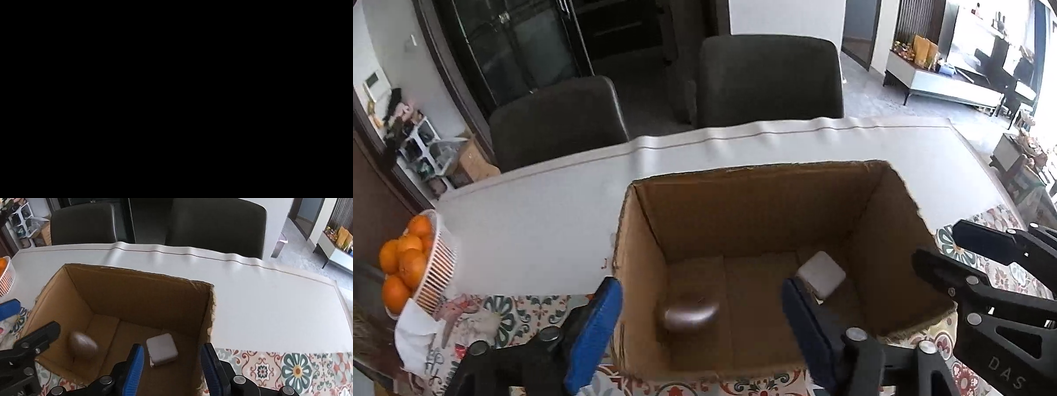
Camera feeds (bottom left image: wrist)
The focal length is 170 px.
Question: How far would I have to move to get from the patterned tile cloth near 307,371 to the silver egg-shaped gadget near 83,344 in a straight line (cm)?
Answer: 45.8 cm or so.

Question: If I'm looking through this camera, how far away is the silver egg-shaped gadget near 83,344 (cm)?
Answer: Approximately 26.3 cm.

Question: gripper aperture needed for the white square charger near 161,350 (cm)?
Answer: Somewhere near 4.5 cm.

